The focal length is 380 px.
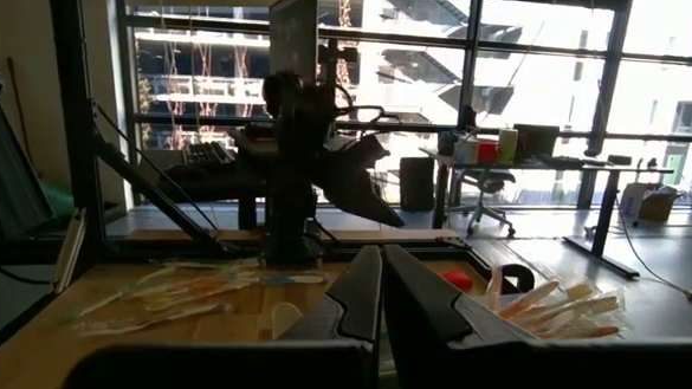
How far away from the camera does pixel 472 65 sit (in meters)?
3.563

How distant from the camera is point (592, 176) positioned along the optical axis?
12.287 feet

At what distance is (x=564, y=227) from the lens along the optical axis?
351.9cm

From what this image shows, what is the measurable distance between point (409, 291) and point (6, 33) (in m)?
4.171

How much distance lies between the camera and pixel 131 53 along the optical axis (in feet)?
10.846

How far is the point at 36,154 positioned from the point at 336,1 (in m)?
2.895

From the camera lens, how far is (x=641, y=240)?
3296 millimetres

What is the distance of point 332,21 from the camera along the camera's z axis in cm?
345.4

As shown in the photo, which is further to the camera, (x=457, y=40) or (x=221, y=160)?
(x=457, y=40)

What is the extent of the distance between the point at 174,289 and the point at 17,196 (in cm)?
287.1

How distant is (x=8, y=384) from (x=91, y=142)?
378 mm

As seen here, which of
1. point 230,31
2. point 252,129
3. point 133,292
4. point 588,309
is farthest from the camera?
point 230,31

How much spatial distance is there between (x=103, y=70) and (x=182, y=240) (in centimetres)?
310.1

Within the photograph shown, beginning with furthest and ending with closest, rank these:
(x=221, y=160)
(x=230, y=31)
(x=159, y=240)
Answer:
(x=230, y=31) > (x=221, y=160) > (x=159, y=240)

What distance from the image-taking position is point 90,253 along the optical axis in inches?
26.82

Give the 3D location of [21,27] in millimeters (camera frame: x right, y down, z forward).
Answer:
(-2551, -1312, 3006)

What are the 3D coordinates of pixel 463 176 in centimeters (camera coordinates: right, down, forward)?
(108.5, -16.4, 353.7)

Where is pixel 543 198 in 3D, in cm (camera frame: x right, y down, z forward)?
(195.7, 3.5, 376.4)

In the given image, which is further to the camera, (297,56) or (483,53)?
(483,53)

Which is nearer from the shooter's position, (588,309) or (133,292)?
(588,309)

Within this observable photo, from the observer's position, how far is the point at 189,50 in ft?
10.980

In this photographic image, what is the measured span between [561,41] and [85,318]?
419.9cm

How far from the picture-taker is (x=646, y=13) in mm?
3535
